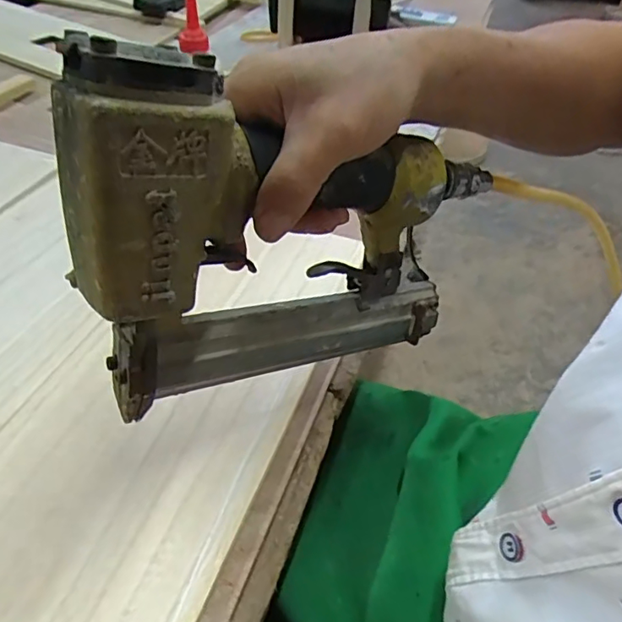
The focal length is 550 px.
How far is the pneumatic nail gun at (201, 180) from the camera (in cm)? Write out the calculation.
Edges: (60, 188), (491, 188)
Real size ≈ 21.4 cm
Size in pixels = 491 - 60 = 431 px
Distance from the camera = focal length · real size / size in pixels = 550 · 21.4 / 431 = 27.3 cm
